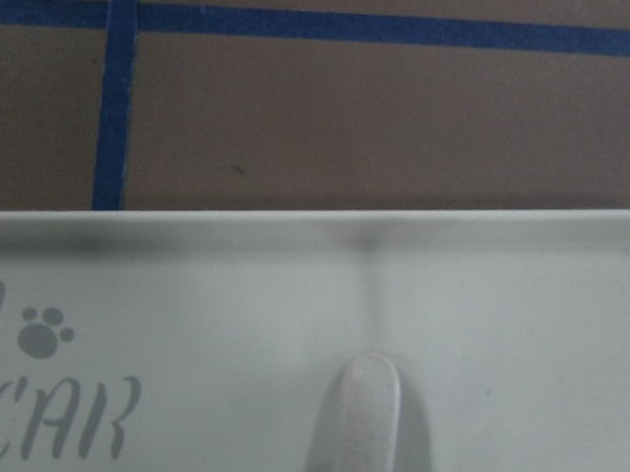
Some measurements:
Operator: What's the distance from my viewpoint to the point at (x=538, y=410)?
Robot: 6.3 in.
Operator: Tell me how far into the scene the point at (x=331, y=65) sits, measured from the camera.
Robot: 6.9 in.
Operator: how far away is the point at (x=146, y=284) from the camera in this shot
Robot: 6.4 in.
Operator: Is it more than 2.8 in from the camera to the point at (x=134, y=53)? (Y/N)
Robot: Y.
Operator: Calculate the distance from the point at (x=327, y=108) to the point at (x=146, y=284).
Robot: 3.2 in.
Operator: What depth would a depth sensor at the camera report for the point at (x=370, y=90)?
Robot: 6.8 in.
